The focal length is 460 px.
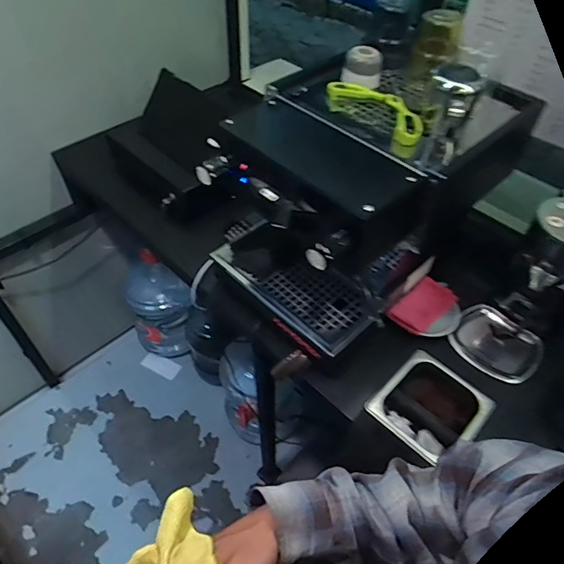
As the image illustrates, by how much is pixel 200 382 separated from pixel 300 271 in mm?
1109

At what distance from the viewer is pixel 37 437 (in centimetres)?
170.4

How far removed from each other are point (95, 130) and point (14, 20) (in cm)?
35.3

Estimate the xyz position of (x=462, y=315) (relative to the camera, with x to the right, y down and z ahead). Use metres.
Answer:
(0.369, 0.068, 0.943)

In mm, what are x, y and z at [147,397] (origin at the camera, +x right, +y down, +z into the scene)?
(-529, 455, 1816)

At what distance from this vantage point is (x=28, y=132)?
1503mm

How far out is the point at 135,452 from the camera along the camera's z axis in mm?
1674

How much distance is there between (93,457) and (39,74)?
129.6cm

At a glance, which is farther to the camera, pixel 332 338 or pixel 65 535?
pixel 65 535

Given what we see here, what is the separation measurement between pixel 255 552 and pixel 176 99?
0.94 metres

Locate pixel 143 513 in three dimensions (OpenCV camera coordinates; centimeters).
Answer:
(-46.3, 77.5, 154.2)

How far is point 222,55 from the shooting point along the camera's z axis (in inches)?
56.94

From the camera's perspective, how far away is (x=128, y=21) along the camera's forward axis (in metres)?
1.38

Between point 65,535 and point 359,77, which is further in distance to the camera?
point 65,535

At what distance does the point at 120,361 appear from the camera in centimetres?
192.0

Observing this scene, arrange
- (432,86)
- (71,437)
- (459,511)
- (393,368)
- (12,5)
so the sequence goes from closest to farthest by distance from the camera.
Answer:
(459,511), (432,86), (393,368), (12,5), (71,437)

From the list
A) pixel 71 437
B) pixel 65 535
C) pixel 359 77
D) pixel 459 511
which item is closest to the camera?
pixel 459 511

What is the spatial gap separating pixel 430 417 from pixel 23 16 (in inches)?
59.29

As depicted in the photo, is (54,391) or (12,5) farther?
(54,391)

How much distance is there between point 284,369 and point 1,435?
1.40 metres

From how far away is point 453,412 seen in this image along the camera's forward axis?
33.19 inches

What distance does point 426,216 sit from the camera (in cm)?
75.3

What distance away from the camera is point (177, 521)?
1.408 feet
